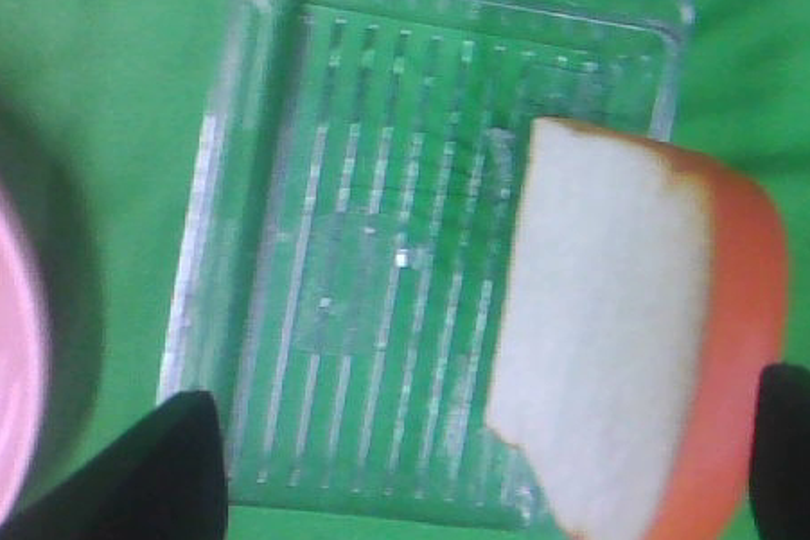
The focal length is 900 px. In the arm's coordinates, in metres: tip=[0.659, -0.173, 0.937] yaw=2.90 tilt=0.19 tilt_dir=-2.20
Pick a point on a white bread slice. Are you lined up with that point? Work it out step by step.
White bread slice: at (642, 327)
Where the gripper would land: (418, 191)
Gap right in the picture ~ 0.054 m
Gap up in the picture ~ -0.019 m
Picture right, in the arm's axes = (cos(yaw), sin(yaw)) = (cos(2.90), sin(2.90)) = (-0.971, 0.239)
Picture up, in the arm's axes = (-sin(yaw), cos(yaw)) = (-0.239, -0.971)
Move = gap right * picture right + gap up * picture up = 0.054 * (-0.971, 0.239) + (-0.019) * (-0.239, -0.971) = (-0.048, 0.031) m
New position = tip + move = (0.659, -0.173) + (-0.048, 0.031) = (0.611, -0.142) m
Length of the move = sqrt((-0.048)**2 + 0.031**2) = 0.057 m
Lined up (within 0.02 m)? 0.057 >= 0.02, so no
